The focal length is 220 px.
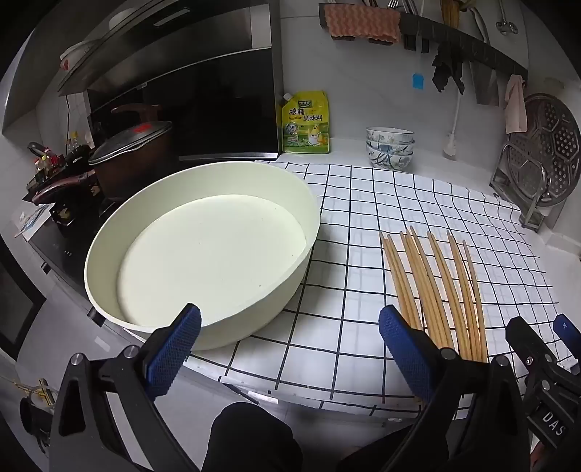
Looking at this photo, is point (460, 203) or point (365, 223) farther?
point (460, 203)

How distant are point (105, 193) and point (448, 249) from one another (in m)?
0.61

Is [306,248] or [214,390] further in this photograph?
[214,390]

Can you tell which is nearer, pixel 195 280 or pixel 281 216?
pixel 195 280

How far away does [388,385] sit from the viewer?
0.16 metres

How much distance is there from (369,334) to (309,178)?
0.33 m

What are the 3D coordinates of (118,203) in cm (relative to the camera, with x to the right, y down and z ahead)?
(-32.0, -7.4, 31.9)

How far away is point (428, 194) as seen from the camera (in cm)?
39.5

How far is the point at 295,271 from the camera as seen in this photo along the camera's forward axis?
168 millimetres

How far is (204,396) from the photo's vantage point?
0.71m

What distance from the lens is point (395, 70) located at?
0.38m

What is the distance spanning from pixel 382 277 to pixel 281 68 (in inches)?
21.85

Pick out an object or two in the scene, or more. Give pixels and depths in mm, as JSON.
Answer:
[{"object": "cream basin", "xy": [203, 254], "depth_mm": 260}, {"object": "checked cloth", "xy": [363, 225], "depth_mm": 328}, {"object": "black range hood", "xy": [203, 91], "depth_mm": 460}]

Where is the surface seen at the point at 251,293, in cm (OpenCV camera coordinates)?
(-3.9, 5.0, 21.8)

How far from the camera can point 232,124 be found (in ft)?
1.70

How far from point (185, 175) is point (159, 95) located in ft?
1.41

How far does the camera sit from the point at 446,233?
30.9 cm

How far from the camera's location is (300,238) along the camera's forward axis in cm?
27.6
